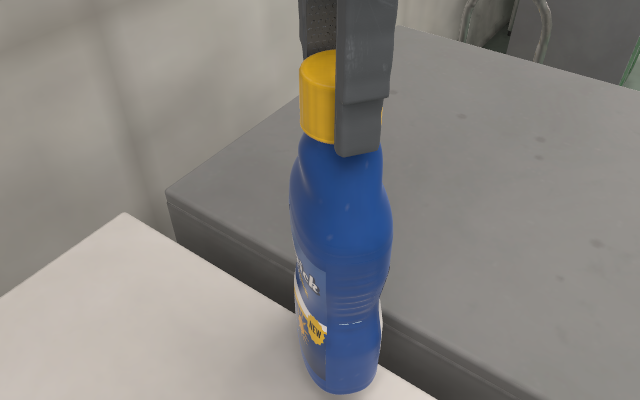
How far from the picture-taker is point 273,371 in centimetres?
47.1

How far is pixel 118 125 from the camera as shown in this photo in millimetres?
1032

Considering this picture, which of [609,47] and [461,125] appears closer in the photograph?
[461,125]

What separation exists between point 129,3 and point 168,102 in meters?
0.225

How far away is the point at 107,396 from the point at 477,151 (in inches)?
20.76

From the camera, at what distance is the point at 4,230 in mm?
918

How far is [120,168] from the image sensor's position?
107.9cm

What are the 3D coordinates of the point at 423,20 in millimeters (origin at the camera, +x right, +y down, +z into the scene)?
(401, -695, 2046)

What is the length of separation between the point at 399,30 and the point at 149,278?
68.3cm

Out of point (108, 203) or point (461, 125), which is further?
point (108, 203)

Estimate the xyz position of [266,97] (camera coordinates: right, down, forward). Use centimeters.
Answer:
(-14.2, -27.1, 139.8)

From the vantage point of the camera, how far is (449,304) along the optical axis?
0.525 m

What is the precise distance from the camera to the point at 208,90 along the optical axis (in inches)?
47.40

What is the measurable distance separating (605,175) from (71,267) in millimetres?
647

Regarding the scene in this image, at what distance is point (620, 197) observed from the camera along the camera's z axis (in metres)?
0.643

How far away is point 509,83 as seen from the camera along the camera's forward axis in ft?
2.782

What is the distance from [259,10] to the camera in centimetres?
124.1

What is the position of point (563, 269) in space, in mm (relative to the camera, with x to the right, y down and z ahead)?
(257, 73, 559)

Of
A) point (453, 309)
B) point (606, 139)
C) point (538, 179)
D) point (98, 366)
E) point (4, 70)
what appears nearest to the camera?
point (98, 366)

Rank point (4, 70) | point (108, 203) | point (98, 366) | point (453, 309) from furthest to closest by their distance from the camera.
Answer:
point (108, 203), point (4, 70), point (453, 309), point (98, 366)

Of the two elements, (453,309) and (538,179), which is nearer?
(453,309)

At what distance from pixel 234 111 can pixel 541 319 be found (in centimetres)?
96.6

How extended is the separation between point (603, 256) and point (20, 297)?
2.004 feet
